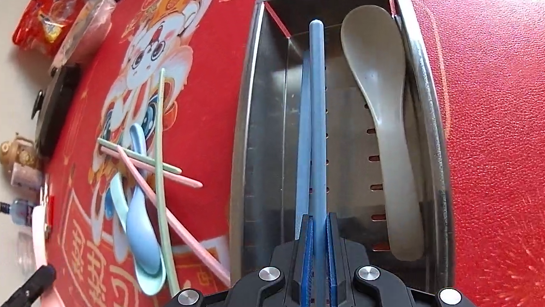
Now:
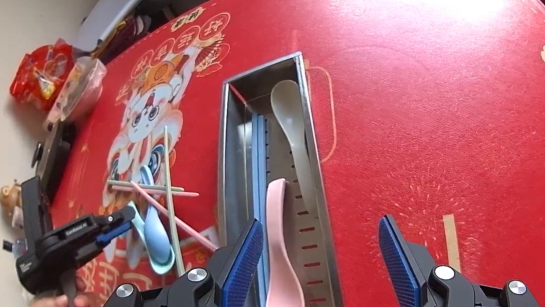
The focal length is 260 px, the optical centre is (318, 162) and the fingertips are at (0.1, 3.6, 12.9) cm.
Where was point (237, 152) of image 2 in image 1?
[270, 115]
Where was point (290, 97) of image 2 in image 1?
[375, 34]
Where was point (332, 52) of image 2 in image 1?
out of view
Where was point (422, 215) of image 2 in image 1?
out of view
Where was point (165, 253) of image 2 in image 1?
[154, 260]
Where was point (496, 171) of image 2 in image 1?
out of view
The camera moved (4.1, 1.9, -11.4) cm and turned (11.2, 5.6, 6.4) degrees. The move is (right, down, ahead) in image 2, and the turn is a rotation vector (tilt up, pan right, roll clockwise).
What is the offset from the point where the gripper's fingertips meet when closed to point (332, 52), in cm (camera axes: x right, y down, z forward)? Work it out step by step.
Match in image 1: out of view, so can't triangulate
Estimated depth ~ 30.2 cm
Right of the camera ~ 1.8 cm
Down from the camera ~ -13.6 cm
From the fingertips = (right, down, depth) - fingertips = (1.8, -13.6, 30.2) - (0.1, 3.6, 12.9) = (1.7, -17.2, 17.3) cm
Would closing now pinch that exact spot? no
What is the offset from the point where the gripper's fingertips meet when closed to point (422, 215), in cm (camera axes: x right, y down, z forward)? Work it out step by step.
Match in image 1: out of view, so can't triangulate
Estimated depth ~ 20.3 cm
Right of the camera ~ 8.8 cm
Down from the camera ~ 4.5 cm
From the fingertips = (right, down, depth) - fingertips = (8.8, 4.5, 20.3) - (0.1, 3.6, 12.9) = (8.7, 0.9, 7.4) cm
Would closing now pinch that exact spot? no
